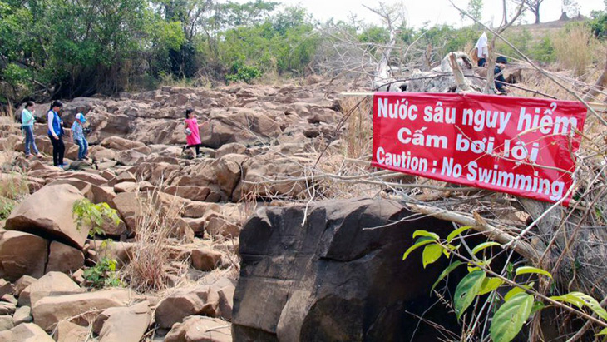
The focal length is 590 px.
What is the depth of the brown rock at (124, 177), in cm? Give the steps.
Edges: (115, 178), (135, 177)
True size ≈ 31.9 cm
Size in the image = √((135 − 115)² + (178 − 177)²) = 20 px
Depth = focal length × true size ÷ size in the image = 590 × 31.9 ÷ 20 = 941.0 cm
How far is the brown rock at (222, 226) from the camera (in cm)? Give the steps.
Edges: (206, 224), (240, 231)
True size ≈ 38.8 cm
Size in the image = √((240 − 206)² + (231 − 224)²) = 35 px
Depth = focal length × true size ÷ size in the image = 590 × 38.8 ÷ 35 = 654.1 cm
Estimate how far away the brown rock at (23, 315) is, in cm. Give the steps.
Edges: (12, 317), (31, 313)
True size ≈ 15.8 cm
Size in the image = √((31 − 12)² + (317 − 313)²) = 19 px
Depth = focal length × true size ÷ size in the image = 590 × 15.8 ÷ 19 = 490.6 cm
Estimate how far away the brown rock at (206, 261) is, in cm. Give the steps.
Edges: (189, 259), (222, 259)
True size ≈ 31.6 cm
Size in the image = 222 − 189 = 33 px
Depth = focal length × true size ÷ size in the image = 590 × 31.6 ÷ 33 = 565.0 cm
